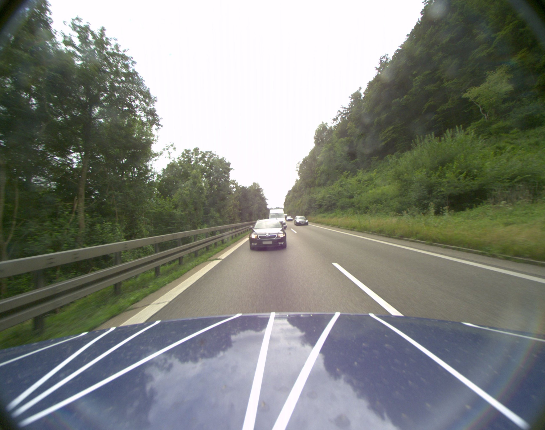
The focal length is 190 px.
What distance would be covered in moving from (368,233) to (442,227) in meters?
4.73

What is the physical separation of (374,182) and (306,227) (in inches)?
760

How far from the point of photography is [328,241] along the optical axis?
39.9ft

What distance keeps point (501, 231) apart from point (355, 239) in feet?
20.5

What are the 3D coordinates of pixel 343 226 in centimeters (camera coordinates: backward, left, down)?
(-2059, -749, 95)

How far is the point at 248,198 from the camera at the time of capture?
46.7 meters

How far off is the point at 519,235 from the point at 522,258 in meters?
1.29

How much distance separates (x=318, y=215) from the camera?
136 ft

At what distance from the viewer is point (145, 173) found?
11551 millimetres

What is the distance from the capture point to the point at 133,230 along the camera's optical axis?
12.5 m

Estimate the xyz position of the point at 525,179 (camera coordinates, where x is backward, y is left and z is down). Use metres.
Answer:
(-12.13, -15.97, -2.39)

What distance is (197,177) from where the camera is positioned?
20.4 m

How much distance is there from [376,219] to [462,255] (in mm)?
13519

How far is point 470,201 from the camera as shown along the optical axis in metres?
14.9

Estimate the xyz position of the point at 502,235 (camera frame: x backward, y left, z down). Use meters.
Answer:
(-6.66, -7.95, 0.66)

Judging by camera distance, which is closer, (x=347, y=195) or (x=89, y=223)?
(x=89, y=223)

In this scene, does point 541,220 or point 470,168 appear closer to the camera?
point 541,220

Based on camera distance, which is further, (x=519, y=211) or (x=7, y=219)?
(x=519, y=211)

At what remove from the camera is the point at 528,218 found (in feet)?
28.6

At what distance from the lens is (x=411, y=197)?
18.2m

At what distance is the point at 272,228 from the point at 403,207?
48.5ft

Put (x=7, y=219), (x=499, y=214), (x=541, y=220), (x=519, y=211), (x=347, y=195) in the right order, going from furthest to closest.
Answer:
(x=347, y=195) → (x=519, y=211) → (x=499, y=214) → (x=541, y=220) → (x=7, y=219)

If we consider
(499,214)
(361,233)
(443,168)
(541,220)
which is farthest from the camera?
(443,168)
